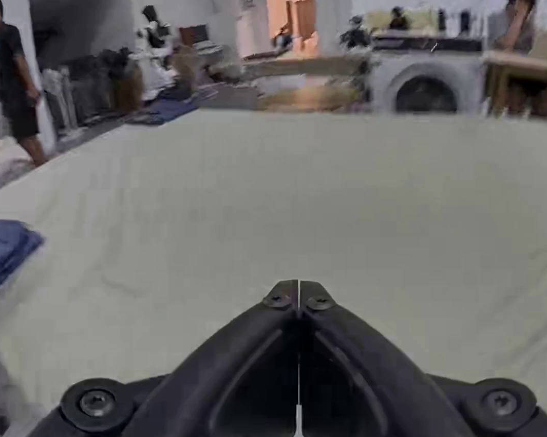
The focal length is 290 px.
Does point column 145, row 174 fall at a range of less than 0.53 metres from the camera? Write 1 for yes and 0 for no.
0

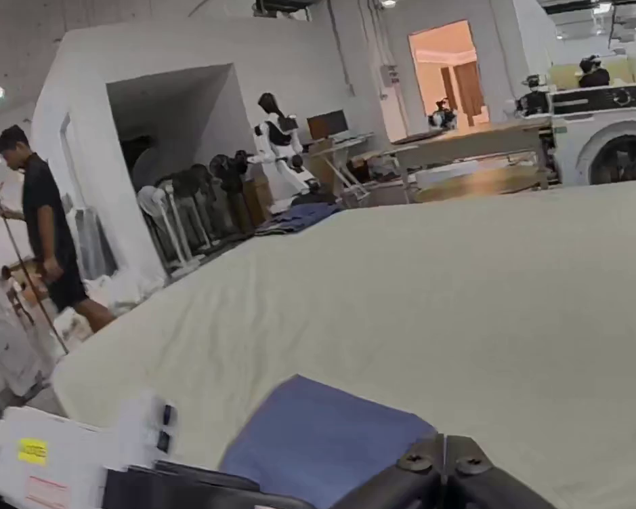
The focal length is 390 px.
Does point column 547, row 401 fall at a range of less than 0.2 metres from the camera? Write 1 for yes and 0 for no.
0

